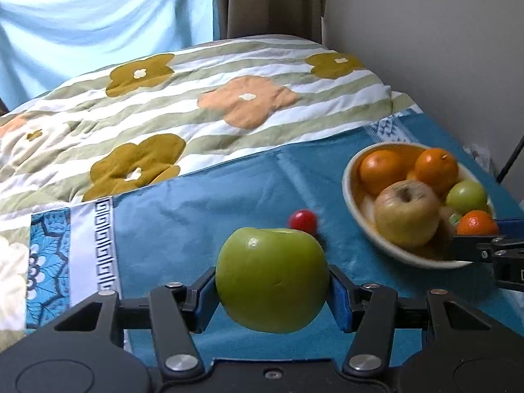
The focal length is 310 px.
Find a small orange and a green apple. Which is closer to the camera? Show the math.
Small orange: at (382, 168), depth ~ 35.0 cm
Green apple: at (273, 275), depth ~ 11.4 cm
Depths: 11.4 < 35.0
Closer: green apple
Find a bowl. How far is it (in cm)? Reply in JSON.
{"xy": [425, 253], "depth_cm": 29.8}
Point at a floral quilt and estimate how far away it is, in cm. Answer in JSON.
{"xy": [127, 127], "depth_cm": 80.7}
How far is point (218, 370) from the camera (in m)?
0.06
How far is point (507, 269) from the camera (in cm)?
12.3
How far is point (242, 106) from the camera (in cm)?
86.4
